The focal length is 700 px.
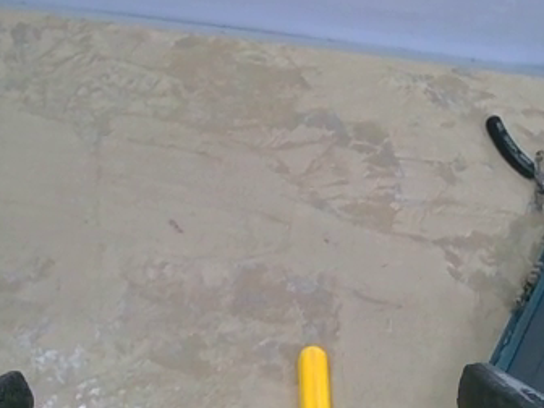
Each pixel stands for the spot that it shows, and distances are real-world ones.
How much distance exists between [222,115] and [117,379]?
221 millimetres

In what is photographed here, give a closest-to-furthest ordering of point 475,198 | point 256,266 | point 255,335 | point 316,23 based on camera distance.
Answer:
point 255,335
point 256,266
point 475,198
point 316,23

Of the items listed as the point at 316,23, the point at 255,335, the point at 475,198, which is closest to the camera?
the point at 255,335

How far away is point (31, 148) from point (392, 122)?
0.275 meters

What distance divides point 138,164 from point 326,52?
195 millimetres

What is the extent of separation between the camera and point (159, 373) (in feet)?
1.369

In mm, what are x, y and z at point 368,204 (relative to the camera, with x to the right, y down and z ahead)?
(71, 1, 512)

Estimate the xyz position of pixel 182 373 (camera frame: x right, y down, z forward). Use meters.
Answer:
(-0.055, 0.103, 0.419)

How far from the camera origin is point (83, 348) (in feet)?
1.375

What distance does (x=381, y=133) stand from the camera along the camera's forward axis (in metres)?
0.554

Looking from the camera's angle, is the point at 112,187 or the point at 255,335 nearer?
the point at 255,335

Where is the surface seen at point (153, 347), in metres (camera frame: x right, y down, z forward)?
(-0.073, 0.089, 0.427)

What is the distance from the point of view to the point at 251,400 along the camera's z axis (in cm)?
41.7

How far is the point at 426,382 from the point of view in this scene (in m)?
0.440

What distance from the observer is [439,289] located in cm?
48.1

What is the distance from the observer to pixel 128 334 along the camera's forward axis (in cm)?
42.9

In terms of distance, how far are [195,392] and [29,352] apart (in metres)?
0.102

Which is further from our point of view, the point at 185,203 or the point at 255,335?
the point at 185,203

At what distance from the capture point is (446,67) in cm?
60.7

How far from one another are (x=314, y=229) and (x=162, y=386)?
0.155m

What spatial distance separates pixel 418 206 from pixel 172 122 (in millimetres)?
194

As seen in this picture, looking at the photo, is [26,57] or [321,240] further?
[26,57]

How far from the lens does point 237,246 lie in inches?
18.75
